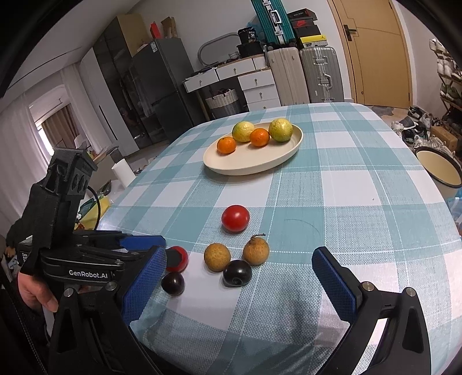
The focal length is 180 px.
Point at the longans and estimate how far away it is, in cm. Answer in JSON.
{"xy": [217, 257], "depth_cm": 16.9}
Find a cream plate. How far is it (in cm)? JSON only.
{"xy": [245, 170], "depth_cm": 27.4}
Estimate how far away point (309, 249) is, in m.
0.168
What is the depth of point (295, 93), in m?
1.556
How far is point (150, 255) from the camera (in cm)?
9.1
